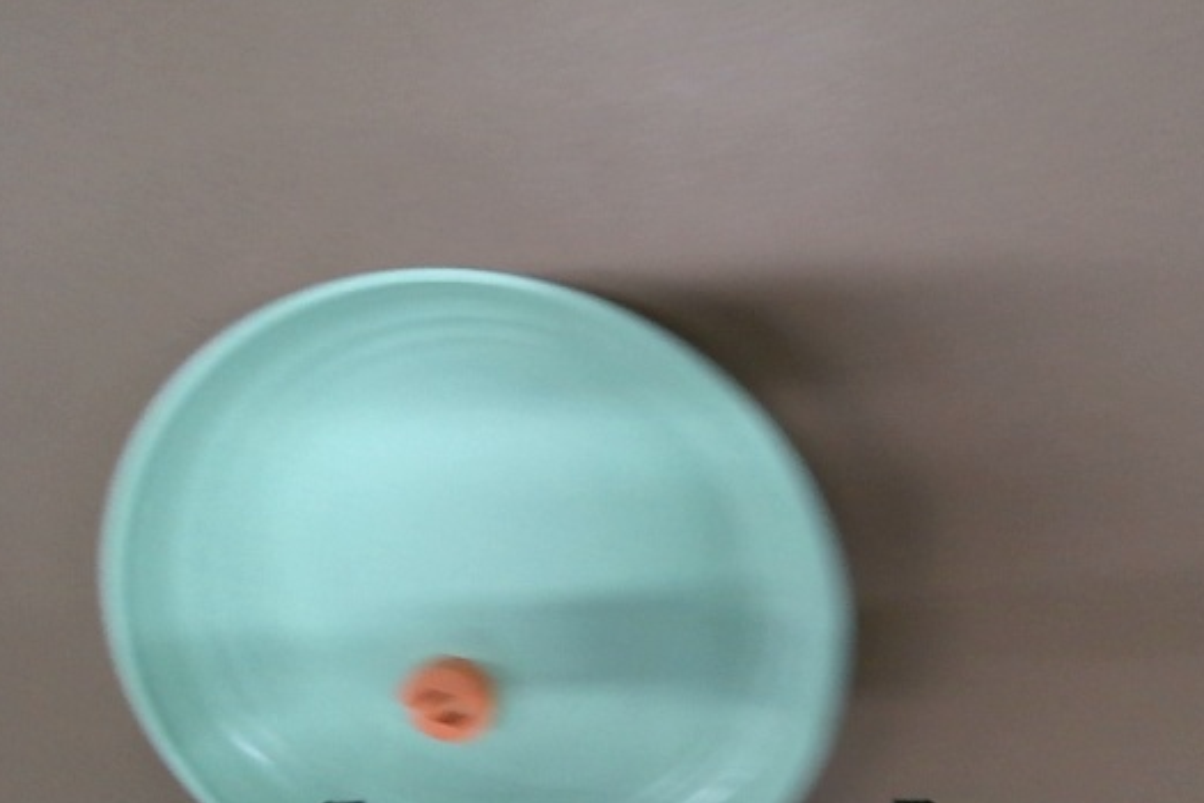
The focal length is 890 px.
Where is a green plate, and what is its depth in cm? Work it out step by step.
Pixel: (418, 464)
Edge pixels: (138, 429), (817, 768)
Size in the image = √((817 − 138)² + (768 − 429)²) = 759 px
Actual size ≈ 20.0 cm
Distance from the camera = focal length × actual size ÷ size in the image = 890 × 20.0 ÷ 759 = 23.5 cm
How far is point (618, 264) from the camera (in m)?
0.23
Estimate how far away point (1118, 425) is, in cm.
24.0
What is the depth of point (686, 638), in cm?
26.1
